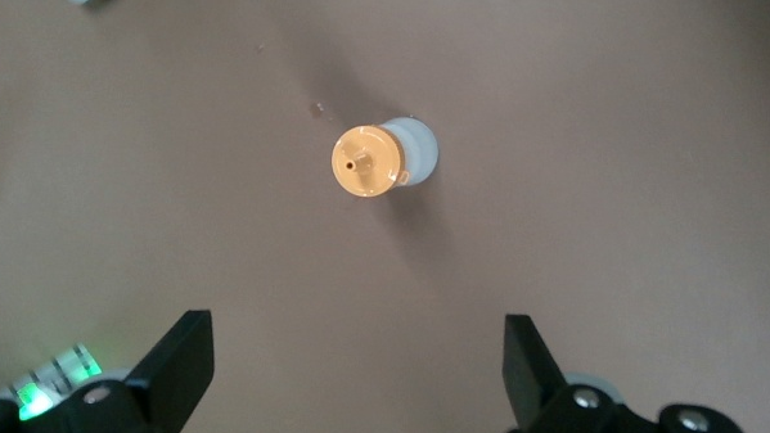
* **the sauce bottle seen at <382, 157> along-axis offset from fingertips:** 20.1 centimetres
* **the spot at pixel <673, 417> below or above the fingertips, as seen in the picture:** below
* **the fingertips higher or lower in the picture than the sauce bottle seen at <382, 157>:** lower
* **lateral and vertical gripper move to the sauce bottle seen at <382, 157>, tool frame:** right: 0.3 centimetres and up: 2.7 centimetres
